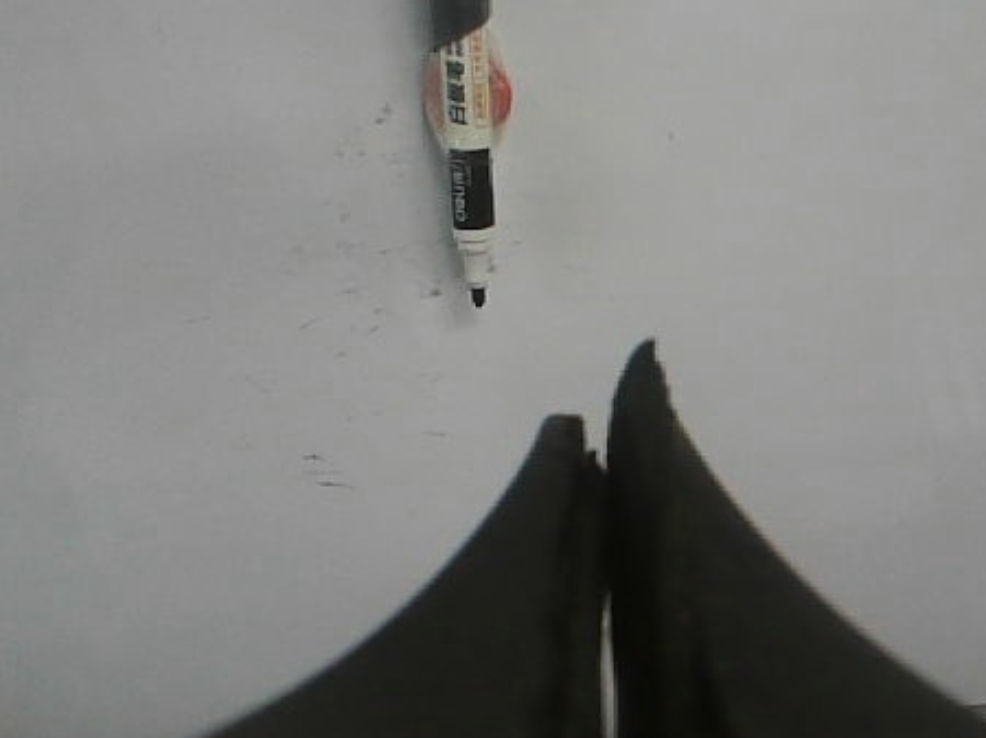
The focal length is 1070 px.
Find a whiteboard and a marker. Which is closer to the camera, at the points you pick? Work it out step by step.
Whiteboard: pixel (932, 163), depth ~ 39.8 cm
Marker: pixel (465, 86), depth ~ 35.0 cm
Depths: 35.0 < 39.8
Answer: marker
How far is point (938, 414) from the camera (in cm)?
42.8
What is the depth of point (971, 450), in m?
0.433
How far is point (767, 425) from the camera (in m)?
0.423
